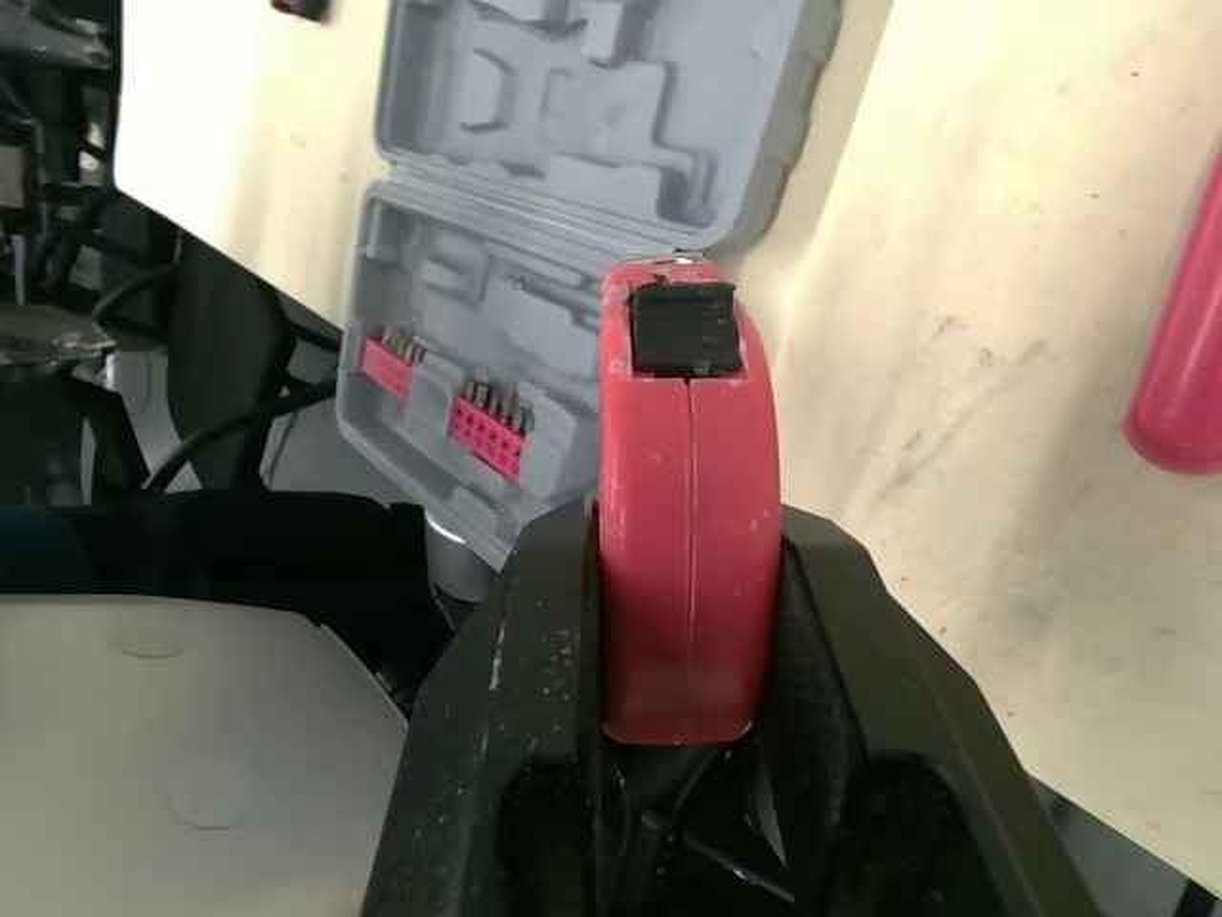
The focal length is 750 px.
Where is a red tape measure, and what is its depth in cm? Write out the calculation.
Pixel: (688, 518)
Edge pixels: (598, 502), (779, 502)
Span in the image = 779 - 598 = 181 px
Actual span ~ 1.8 cm
Depth = focal length * actual span / span in the image = 750 * 1.8 / 181 = 7.5 cm
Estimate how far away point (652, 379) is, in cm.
7.6
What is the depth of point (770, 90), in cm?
18.2
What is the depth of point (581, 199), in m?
0.23
